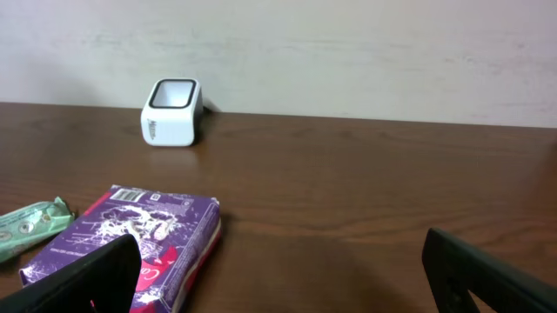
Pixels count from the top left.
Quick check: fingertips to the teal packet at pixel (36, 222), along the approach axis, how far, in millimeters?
162 millimeters.
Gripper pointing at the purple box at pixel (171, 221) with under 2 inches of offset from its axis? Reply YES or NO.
NO
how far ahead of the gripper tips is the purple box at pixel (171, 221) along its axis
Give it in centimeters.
13.3 centimeters forward.
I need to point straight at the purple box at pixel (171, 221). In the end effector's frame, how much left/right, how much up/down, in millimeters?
Go 95 millimeters left and 88 millimeters down.
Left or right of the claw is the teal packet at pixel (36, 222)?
From what I can see, left.
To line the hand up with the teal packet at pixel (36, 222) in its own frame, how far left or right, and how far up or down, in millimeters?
Move 250 millimeters left and 113 millimeters down.
